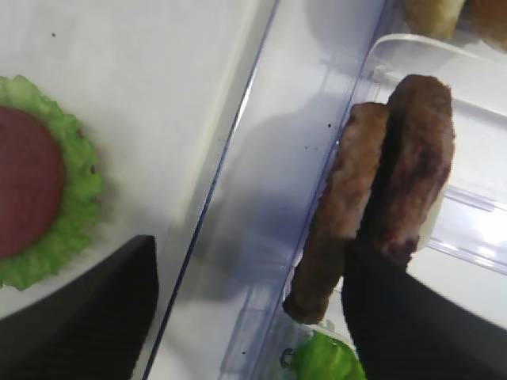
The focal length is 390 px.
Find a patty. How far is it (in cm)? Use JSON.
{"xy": [32, 173], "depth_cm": 20.3}
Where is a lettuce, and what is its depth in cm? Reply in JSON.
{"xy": [41, 260], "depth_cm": 21.1}
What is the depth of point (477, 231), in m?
0.208
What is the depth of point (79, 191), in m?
0.206
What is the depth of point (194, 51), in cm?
22.2
